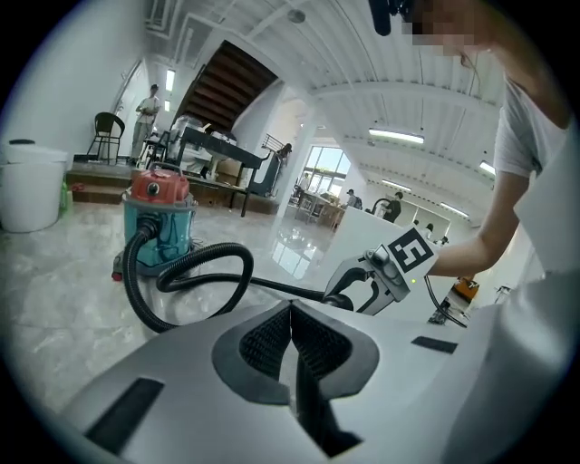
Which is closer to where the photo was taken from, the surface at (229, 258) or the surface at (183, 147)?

the surface at (229, 258)

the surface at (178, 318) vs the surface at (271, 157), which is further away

the surface at (271, 157)

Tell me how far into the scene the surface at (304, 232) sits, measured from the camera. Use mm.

2423 mm

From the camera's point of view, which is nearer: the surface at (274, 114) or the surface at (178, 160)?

the surface at (178, 160)

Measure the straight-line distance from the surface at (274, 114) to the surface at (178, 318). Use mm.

3090 mm

